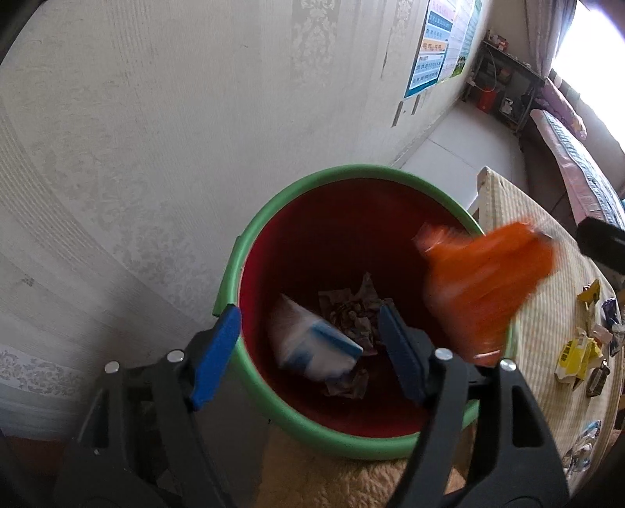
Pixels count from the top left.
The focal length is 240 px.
Taking 200 cm as the threshold, is the point at (469, 158) beyond it from the camera?
=> no
What depth would a depth sensor at the camera report for the point at (494, 146)?
=> 125.6 cm
How much distance separates the camera from the point at (390, 299)?
=> 31.7 cm
Find the depth of the point at (341, 224).
=> 27.2 cm
Depth to the point at (438, 389), please.
=> 5.5 cm
Please report the distance between the lens and the point at (105, 243).
=> 15.9 cm
So how far is the point at (438, 389) from the point at (242, 180)?
=> 28.1 cm
